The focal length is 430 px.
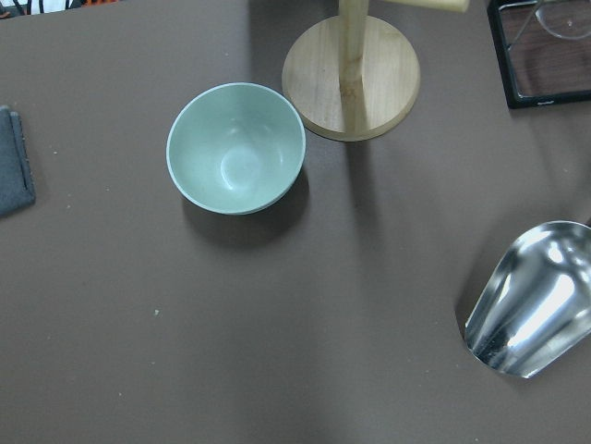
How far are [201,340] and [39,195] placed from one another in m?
0.246

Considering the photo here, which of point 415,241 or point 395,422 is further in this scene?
point 415,241

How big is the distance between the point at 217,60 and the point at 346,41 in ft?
0.562

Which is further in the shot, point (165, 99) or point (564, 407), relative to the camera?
point (165, 99)

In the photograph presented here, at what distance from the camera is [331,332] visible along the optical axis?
16.24 inches

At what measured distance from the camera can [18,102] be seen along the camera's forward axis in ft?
1.651

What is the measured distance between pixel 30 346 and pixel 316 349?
0.951ft

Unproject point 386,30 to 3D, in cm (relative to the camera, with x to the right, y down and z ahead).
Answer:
(10.0, -21.0, 47.4)

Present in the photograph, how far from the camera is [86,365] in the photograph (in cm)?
42.4

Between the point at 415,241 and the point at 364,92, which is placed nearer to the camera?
the point at 415,241

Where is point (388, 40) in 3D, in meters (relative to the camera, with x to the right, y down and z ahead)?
(0.101, -0.199, 0.471)

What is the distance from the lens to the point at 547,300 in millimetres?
383

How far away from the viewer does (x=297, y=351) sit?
411mm

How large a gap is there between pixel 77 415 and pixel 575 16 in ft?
2.048

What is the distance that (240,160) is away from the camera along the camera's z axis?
453 mm

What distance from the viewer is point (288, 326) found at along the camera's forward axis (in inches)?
16.42

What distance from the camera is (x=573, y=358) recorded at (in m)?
0.390

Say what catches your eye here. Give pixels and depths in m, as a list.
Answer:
- pale green bowl [235,149]: 0.455 m
